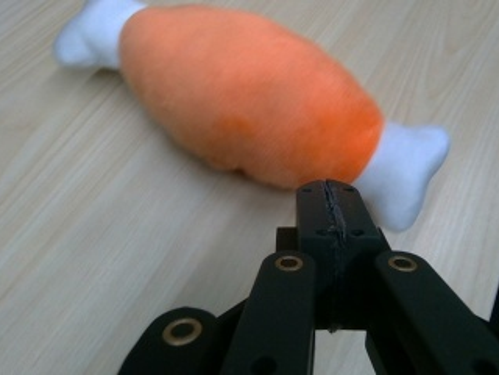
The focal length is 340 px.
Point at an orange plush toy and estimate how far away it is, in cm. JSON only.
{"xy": [254, 100], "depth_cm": 13.1}
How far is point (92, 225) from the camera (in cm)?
15.5
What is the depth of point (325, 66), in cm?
14.0
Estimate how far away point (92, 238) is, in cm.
15.3
